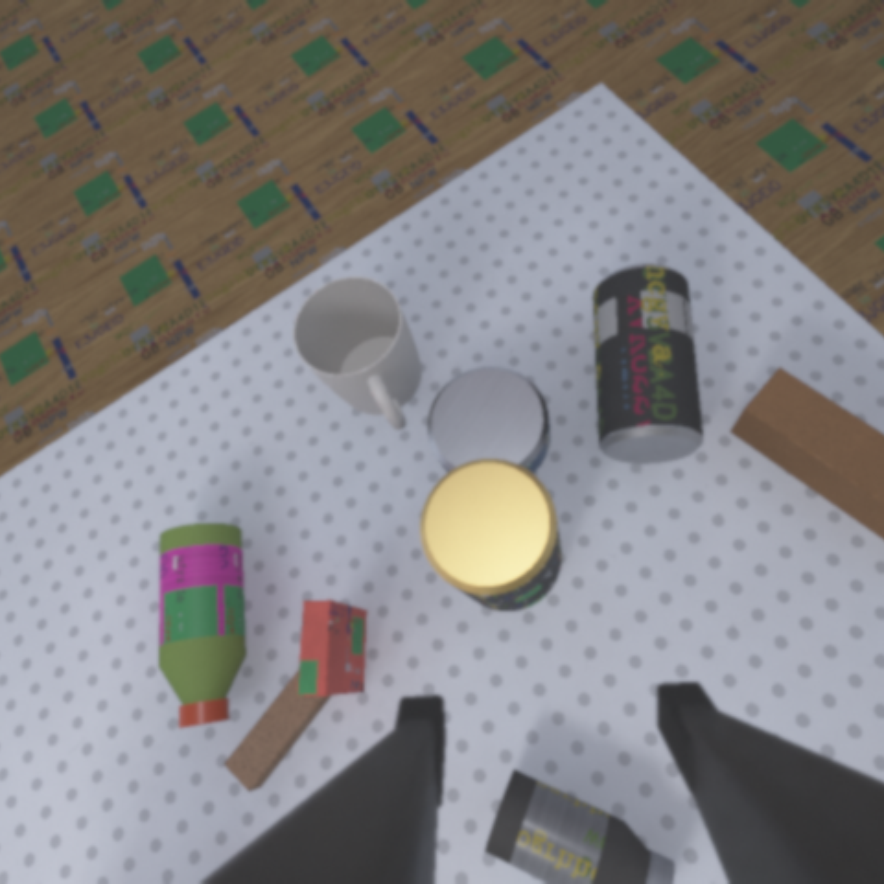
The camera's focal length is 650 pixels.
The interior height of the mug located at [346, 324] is 8 centimeters.
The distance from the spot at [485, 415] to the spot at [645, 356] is 11 centimeters.
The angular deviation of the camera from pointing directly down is 23 deg.
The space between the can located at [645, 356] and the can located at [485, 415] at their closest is 3 centimeters.
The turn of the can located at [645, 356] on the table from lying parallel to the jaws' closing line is 86 deg.
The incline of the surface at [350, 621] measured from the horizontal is 90 deg.
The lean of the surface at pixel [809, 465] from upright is 1 deg.
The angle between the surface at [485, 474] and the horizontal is 1 deg.
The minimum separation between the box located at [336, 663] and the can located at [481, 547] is 7 centimeters.
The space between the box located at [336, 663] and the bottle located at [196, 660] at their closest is 6 centimeters.
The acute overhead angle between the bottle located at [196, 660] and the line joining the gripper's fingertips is 83 deg.
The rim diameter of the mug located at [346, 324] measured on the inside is 7 centimeters.
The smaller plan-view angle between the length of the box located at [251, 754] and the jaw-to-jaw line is 49 deg.
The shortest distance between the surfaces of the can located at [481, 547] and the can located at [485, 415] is 1 centimeter.
